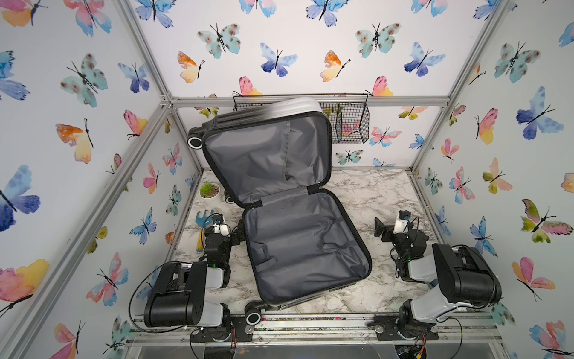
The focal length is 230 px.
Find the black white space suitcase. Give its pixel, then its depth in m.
(302, 238), 0.949 m
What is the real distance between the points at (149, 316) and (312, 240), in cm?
62.5
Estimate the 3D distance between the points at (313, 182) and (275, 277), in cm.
42.4
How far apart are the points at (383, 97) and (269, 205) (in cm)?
66.9
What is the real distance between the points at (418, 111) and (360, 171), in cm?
38.2
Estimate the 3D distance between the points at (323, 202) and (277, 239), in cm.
26.3
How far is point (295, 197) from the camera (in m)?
0.971
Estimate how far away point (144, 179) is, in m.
0.852
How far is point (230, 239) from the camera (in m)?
0.811
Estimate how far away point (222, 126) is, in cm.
67.3
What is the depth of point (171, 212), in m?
1.018
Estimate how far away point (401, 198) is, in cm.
110.8
